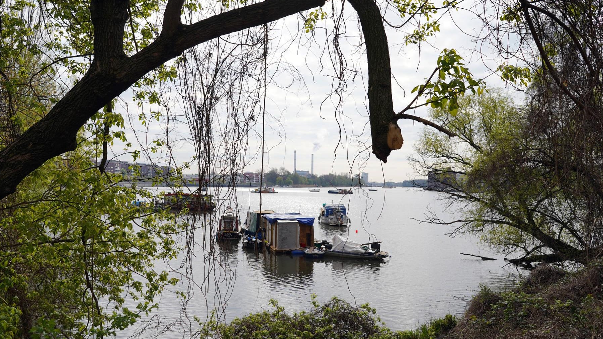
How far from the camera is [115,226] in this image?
6.42 metres

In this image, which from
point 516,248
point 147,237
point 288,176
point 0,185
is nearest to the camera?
point 0,185

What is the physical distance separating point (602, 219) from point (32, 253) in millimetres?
5398

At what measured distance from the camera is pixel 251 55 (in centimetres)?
258

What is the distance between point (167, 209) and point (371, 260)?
60.7 feet

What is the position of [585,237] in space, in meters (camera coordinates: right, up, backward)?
(1.67, -0.40, -2.52)

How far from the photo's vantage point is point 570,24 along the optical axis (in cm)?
237

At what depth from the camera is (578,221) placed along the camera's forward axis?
3.75m

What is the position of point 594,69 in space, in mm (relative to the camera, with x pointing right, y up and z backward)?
(1601, 546, -2341)

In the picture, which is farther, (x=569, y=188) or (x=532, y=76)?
(x=532, y=76)

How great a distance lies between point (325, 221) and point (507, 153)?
102ft

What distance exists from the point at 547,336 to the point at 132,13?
692 cm

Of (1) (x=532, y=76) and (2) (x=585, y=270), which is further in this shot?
(2) (x=585, y=270)

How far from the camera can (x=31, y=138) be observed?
2.38 m

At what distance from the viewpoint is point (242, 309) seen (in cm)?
1448

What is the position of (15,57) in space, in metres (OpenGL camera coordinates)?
(-3.34, 1.30, -4.98)

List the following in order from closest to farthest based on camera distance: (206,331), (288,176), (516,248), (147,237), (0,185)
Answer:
(0,185) < (288,176) < (206,331) < (147,237) < (516,248)

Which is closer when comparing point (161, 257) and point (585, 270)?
point (585, 270)

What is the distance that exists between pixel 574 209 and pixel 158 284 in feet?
21.5

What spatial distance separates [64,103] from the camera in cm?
241

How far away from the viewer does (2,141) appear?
4.15 meters

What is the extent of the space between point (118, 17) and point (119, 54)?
25 centimetres

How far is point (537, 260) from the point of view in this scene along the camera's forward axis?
1593 centimetres
